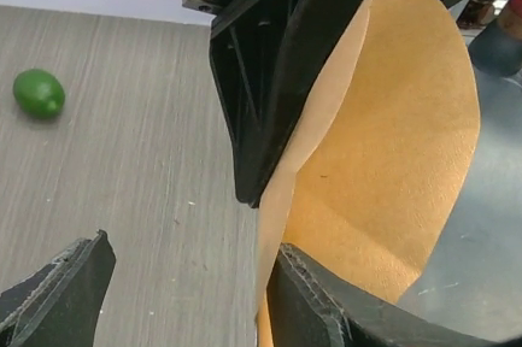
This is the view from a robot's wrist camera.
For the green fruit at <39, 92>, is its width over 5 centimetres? yes
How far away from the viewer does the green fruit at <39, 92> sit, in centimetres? 66.6 centimetres
